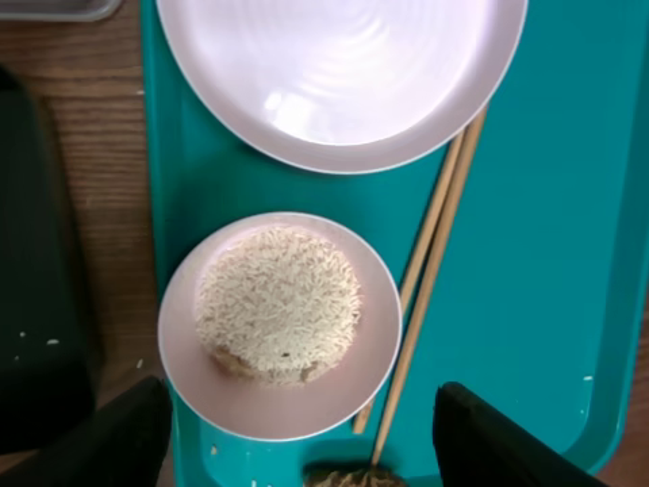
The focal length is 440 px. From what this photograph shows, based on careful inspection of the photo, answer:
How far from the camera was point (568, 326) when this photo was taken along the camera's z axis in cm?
30.1

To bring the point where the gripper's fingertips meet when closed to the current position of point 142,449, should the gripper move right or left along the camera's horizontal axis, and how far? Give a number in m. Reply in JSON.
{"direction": "left", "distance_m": 0.028}

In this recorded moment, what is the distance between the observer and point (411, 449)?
11.65 inches

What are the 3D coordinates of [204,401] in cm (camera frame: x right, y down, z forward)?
(-6.1, 8.0, 22.0)

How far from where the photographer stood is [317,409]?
0.238 m

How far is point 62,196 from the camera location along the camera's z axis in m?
0.218

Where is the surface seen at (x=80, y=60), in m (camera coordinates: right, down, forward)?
(-0.124, -0.093, 0.216)

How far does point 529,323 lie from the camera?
0.967 feet

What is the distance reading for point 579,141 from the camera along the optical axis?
0.275 m

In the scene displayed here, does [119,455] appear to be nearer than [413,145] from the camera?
Yes

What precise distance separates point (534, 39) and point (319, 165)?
148 mm

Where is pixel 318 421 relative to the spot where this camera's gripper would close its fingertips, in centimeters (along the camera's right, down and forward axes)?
(0.2, 6.0, 13.7)

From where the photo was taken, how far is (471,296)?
28.2cm

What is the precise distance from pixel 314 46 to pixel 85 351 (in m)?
0.198

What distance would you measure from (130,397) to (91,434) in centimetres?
1.4

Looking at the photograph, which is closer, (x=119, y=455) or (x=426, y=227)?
(x=119, y=455)

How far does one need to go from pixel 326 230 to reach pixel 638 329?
0.738 feet

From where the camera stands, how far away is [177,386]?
0.207 m

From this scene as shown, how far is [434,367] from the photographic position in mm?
287

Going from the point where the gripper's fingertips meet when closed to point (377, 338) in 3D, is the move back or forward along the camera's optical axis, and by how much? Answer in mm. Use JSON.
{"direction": "forward", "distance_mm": 145}

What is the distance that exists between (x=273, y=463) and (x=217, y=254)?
0.470 feet

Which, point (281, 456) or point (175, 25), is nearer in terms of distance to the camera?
point (175, 25)

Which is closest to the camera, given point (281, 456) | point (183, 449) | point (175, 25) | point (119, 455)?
point (119, 455)

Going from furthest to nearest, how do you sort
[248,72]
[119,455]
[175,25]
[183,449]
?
[183,449] → [248,72] → [175,25] → [119,455]

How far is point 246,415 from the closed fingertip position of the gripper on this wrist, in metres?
0.152

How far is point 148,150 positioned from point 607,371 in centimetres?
32.6

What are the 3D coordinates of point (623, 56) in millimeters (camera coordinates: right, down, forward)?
(180, -113, 270)
